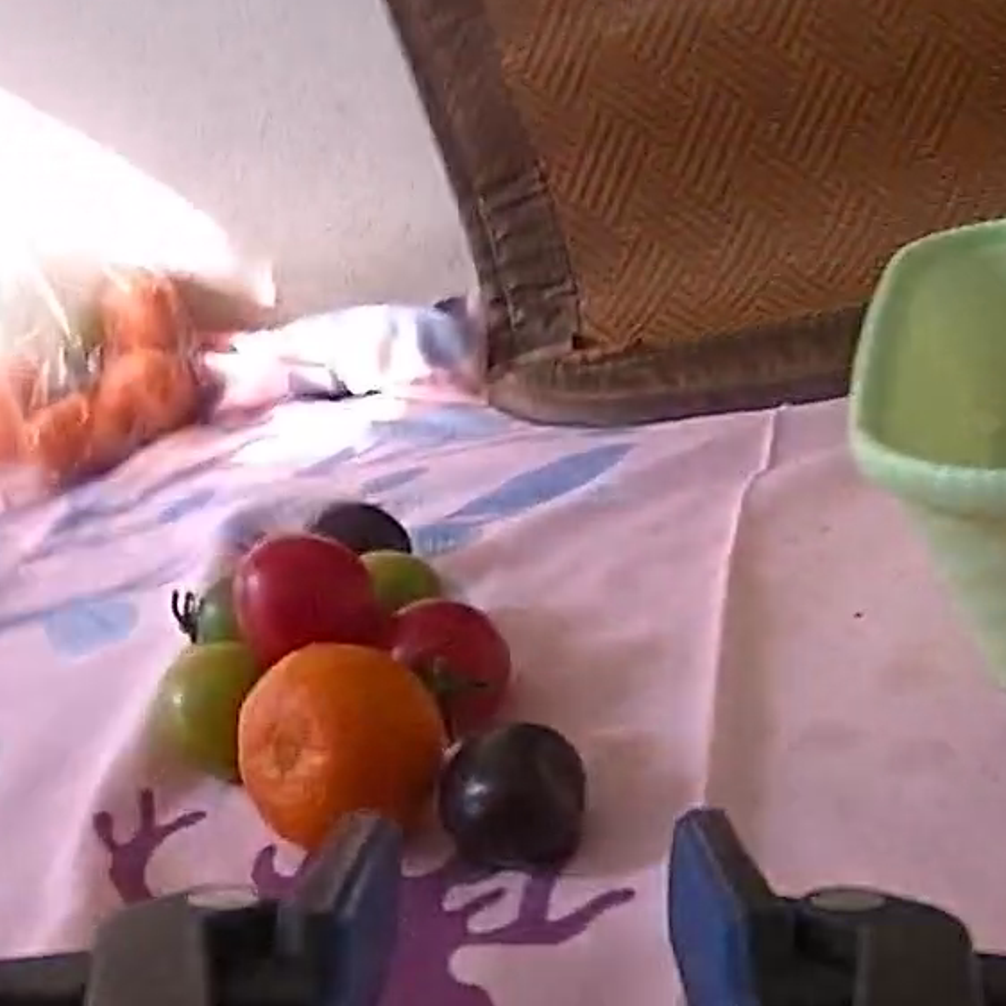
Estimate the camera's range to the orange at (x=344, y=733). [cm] Around 22.6 cm
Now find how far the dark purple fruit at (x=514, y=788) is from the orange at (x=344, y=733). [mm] Around 31 mm
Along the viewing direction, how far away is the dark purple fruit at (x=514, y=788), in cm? Around 21.9 cm
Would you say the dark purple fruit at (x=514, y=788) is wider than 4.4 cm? Nope
